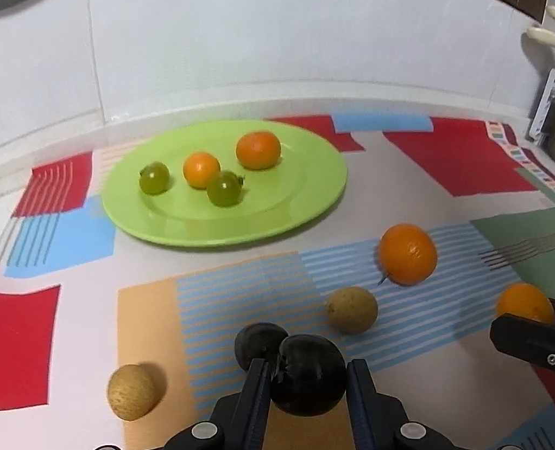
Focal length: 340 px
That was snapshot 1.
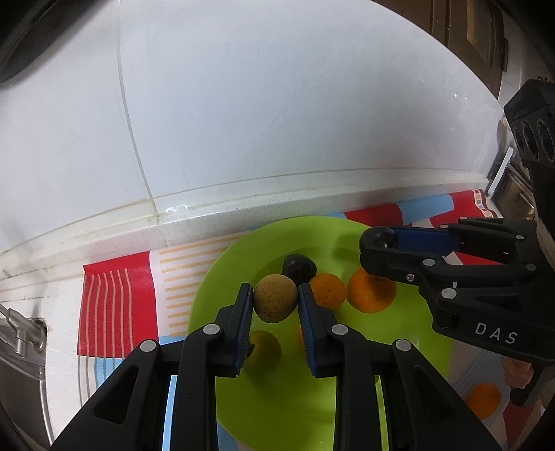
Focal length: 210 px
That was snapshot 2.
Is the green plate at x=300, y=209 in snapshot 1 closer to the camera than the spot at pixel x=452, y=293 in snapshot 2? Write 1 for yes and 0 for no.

0

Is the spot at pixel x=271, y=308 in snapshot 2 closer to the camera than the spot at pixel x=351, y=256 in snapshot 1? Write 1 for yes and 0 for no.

1

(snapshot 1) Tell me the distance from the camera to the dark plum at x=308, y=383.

10.1cm

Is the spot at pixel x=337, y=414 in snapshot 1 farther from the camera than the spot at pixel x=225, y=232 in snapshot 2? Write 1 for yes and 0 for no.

0

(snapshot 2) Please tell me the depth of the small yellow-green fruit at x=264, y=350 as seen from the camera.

12.0cm

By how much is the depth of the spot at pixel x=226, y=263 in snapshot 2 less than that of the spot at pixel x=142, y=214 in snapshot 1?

7.5cm

